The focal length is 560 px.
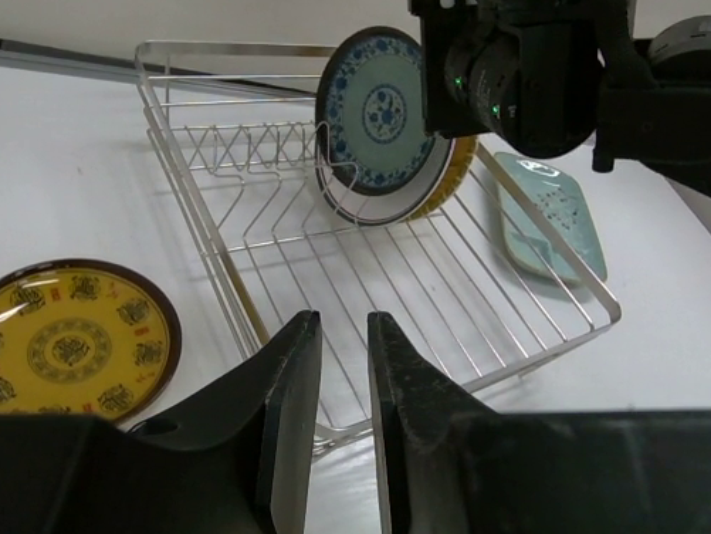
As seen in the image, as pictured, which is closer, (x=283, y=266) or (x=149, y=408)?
(x=149, y=408)

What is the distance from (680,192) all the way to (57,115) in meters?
0.918

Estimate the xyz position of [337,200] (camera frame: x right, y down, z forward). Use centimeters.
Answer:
(-1.8, -6.6, 55.8)

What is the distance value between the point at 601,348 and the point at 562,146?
15.17 inches

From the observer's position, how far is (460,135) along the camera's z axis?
0.377 meters

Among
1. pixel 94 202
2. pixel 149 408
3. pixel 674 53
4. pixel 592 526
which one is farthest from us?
pixel 94 202

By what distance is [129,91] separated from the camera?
2.044 ft

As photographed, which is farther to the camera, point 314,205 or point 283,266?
point 314,205

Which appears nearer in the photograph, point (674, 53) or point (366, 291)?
point (674, 53)

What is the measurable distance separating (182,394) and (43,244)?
0.177 meters

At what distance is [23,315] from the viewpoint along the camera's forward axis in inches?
16.25

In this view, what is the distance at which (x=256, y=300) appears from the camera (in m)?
0.496

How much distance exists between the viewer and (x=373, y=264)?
1.874 ft

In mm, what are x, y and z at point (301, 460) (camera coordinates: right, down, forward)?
(-11, 39, 113)

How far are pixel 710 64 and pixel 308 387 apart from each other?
0.217 metres

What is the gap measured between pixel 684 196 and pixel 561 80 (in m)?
0.795

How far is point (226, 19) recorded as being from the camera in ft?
2.105

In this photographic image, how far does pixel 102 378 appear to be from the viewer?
1.327 feet

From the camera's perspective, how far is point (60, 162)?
1.718 feet

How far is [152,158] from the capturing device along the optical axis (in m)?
0.568

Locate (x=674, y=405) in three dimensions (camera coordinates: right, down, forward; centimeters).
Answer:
(33.6, 14.5, 57.6)

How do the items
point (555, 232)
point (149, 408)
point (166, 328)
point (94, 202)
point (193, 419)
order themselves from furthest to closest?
point (555, 232)
point (94, 202)
point (166, 328)
point (149, 408)
point (193, 419)

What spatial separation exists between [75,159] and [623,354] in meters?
0.601
